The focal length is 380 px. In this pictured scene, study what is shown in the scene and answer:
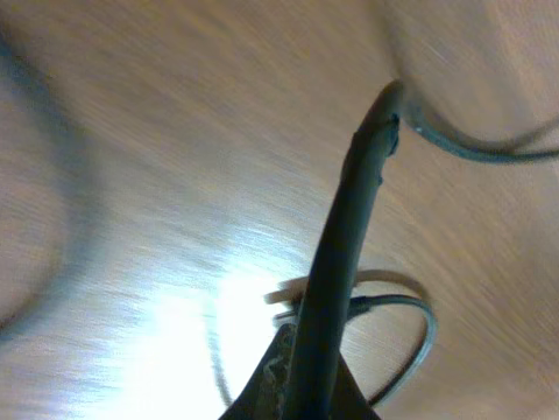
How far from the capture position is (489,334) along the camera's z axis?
289 millimetres

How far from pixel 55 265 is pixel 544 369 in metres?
0.451

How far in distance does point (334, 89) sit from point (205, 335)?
5.12 inches

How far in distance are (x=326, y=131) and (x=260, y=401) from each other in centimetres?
11.3

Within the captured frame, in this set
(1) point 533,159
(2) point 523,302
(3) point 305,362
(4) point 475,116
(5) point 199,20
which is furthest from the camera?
(2) point 523,302

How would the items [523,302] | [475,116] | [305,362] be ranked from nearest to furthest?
[305,362] → [475,116] → [523,302]

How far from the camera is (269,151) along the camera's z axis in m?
0.149

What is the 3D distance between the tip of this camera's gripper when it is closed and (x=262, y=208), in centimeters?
7.6

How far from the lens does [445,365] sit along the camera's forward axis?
0.955ft

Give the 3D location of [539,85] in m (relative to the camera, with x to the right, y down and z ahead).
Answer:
(0.128, -0.061, 0.175)

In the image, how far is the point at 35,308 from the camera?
153mm

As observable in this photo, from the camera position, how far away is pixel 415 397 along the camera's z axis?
30.0cm

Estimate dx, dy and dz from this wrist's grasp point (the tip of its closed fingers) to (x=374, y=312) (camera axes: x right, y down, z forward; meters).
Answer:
(0.050, 0.027, 0.128)

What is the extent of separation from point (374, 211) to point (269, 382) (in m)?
0.129

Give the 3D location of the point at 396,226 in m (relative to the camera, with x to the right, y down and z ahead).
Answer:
(0.061, 0.009, 0.192)

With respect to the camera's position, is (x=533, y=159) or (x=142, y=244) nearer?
(x=142, y=244)

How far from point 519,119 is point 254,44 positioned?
0.142 metres

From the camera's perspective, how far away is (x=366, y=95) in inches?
5.88

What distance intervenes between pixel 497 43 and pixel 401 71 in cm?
4.9

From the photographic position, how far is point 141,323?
0.172 metres

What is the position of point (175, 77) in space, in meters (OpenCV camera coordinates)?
(-0.033, -0.043, 0.125)

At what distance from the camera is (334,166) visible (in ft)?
0.531

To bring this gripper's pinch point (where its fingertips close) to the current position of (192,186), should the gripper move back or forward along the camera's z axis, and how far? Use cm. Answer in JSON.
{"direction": "forward", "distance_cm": 5.2}

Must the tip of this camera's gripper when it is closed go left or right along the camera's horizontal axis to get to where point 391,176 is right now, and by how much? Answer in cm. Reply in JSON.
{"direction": "right", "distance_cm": 4.6}

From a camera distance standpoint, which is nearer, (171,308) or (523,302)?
(171,308)

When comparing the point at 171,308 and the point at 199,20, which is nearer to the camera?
the point at 199,20

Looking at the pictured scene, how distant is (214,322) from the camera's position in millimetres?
186
